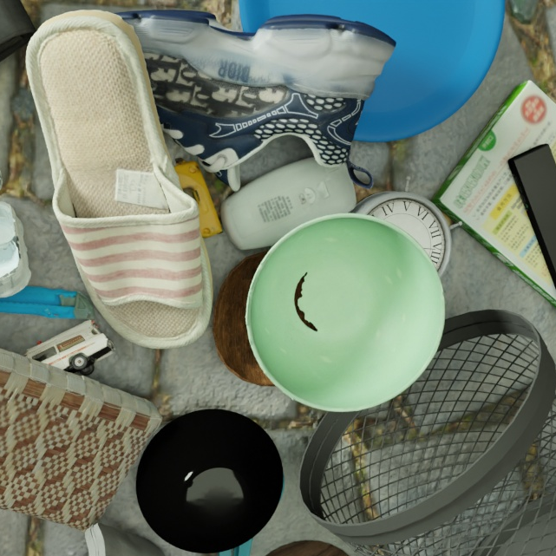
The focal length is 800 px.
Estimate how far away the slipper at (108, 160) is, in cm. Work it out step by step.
Edges: (57, 14), (174, 347)
Real size across the view ~ 25.7 cm
Size in pixels = sqrt((174 - 57)**2 + (347 - 14)**2) = 353 px
Distance from the camera = focal length * real size / size in pixels = 800 * 25.7 / 353 = 58.2 cm
